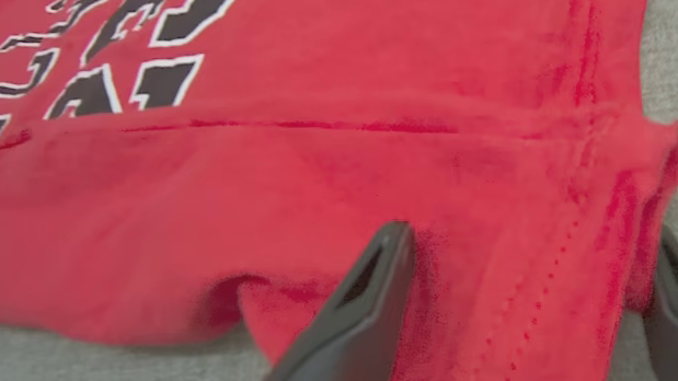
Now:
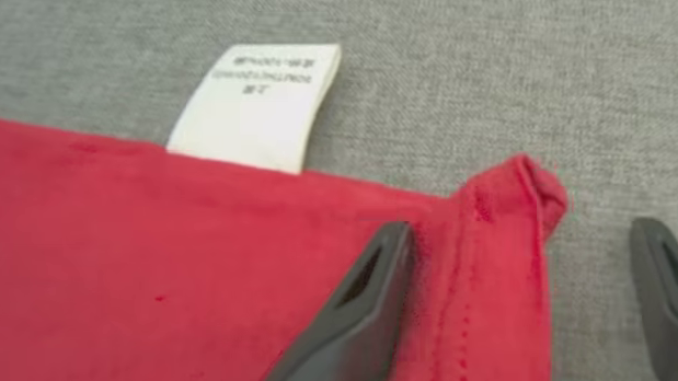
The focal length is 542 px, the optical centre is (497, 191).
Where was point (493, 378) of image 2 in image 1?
out of view
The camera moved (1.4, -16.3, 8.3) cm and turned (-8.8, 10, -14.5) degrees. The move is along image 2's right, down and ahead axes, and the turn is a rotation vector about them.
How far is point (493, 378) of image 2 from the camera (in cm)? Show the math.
Same point in image 1: out of view, so can't triangulate
Estimated depth ≈ 8.6 cm
